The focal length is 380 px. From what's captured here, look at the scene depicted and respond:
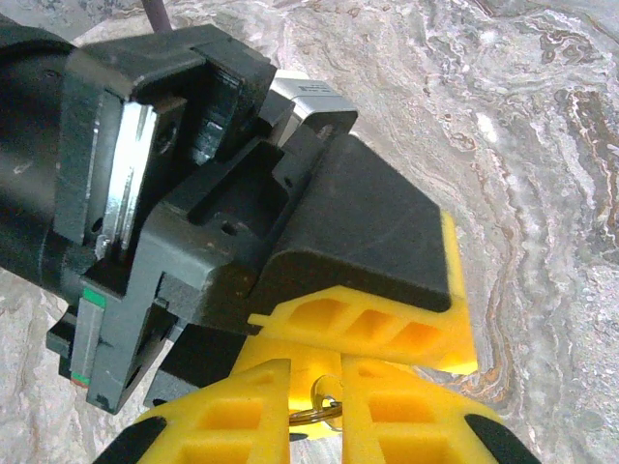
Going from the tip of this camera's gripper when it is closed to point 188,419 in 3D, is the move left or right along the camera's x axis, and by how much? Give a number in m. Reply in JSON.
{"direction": "left", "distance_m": 0.022}

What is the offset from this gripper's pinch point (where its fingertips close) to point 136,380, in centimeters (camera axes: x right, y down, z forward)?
(-4.6, 0.3, 0.4)

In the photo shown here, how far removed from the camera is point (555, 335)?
243 millimetres

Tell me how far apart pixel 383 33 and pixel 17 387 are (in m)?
0.45

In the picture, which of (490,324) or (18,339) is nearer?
(490,324)

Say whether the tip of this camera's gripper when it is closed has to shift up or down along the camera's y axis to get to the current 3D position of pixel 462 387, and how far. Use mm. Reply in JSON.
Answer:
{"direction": "down", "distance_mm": 63}

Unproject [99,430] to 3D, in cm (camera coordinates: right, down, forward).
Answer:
(-14.7, 13.7, 25.9)

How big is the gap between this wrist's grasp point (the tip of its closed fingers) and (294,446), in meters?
0.18

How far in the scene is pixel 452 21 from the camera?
1.242 ft

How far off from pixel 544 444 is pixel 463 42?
34.2cm

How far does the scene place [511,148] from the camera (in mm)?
307

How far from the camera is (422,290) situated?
0.07 meters

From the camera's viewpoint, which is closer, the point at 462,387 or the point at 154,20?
the point at 462,387

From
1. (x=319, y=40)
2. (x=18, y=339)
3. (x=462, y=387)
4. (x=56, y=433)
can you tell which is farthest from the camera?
(x=319, y=40)

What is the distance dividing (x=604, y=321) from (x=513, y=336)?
5.8cm

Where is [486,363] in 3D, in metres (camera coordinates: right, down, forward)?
(0.114, 0.085, 0.242)

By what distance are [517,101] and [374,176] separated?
300mm

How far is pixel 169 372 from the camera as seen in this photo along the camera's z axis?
0.09 m

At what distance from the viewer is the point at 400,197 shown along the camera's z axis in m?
0.09

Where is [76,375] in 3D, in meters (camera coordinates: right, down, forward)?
(-0.058, 0.035, 0.093)

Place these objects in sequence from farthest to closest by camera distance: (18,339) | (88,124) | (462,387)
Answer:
(18,339) → (462,387) → (88,124)

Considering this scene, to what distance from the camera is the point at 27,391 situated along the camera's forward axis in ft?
0.91

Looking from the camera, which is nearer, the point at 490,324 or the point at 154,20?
the point at 490,324

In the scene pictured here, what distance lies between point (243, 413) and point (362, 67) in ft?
1.19

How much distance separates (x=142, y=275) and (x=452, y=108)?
0.33 meters

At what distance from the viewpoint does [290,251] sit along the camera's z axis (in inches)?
2.43

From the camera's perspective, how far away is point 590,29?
1.141ft
